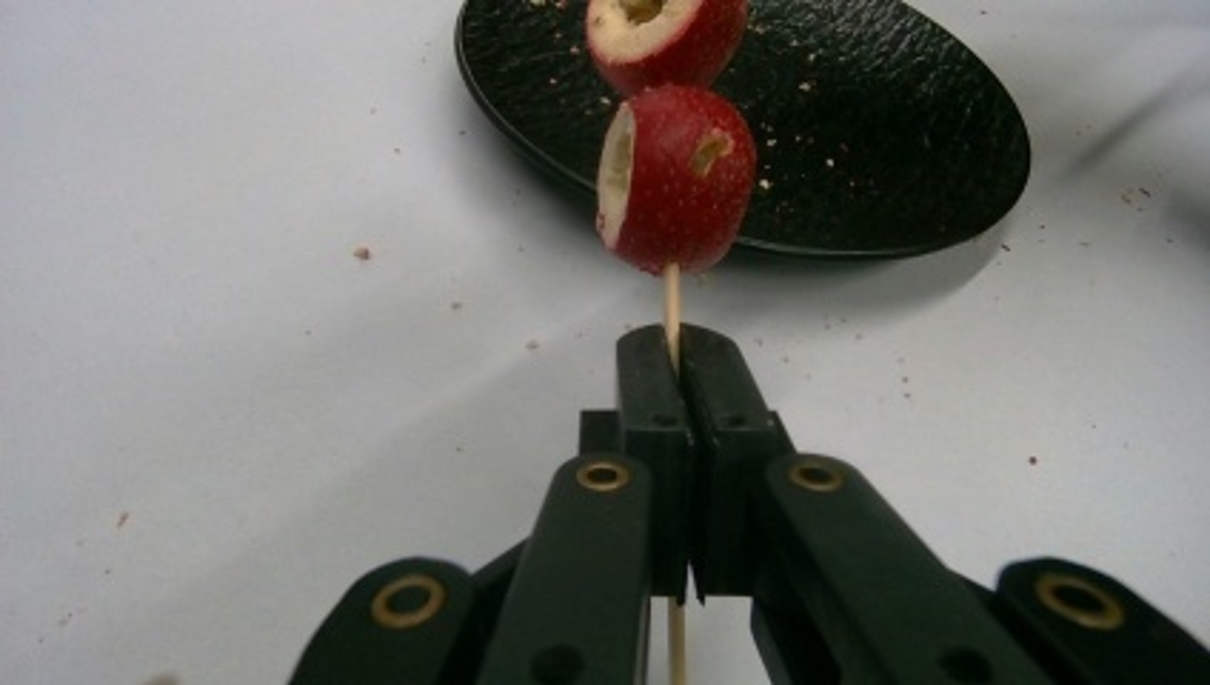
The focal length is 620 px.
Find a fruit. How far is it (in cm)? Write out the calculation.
Position in the image: (677, 155)
Opposite edges: (656, 273), (693, 89)
Apparent size = √((693 - 656)² + (273 - 89)²) = 188 px
Real size ≈ 2.6 cm
Depth = focal length · real size / apparent size = 620 · 2.6 / 188 = 8.6 cm
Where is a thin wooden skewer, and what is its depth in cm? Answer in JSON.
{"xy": [674, 355], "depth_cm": 9.3}
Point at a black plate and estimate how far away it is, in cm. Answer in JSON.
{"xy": [883, 118], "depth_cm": 23.7}
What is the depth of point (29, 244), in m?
0.161
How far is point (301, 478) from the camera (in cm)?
13.4
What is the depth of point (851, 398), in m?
0.167
